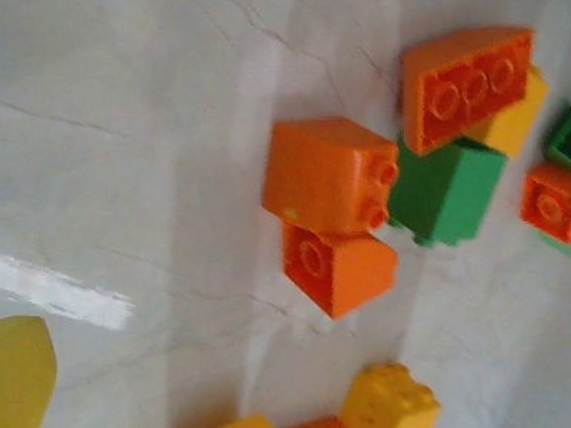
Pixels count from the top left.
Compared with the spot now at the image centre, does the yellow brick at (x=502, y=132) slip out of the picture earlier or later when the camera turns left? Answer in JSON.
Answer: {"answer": "earlier"}
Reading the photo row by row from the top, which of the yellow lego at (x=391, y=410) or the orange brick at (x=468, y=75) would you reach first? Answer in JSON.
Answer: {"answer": "the orange brick"}
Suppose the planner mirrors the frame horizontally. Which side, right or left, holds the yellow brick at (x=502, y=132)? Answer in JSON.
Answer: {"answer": "left"}
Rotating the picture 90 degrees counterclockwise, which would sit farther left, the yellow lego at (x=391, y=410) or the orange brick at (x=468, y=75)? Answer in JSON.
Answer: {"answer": "the orange brick"}
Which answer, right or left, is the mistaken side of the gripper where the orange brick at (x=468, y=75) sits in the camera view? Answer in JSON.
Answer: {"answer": "left"}
